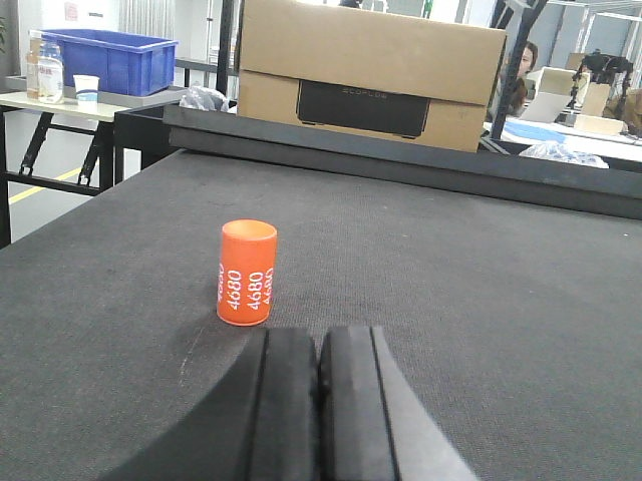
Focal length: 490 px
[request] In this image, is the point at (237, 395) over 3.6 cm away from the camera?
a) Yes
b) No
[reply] a
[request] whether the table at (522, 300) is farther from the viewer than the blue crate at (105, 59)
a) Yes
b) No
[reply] b
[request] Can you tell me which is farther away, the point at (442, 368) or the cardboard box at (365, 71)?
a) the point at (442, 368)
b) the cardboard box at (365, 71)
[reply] b
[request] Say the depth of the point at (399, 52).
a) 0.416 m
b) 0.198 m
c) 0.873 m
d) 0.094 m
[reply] c
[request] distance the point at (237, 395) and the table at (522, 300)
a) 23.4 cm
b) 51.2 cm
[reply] b
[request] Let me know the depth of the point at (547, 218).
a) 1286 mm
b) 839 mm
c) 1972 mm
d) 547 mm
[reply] b
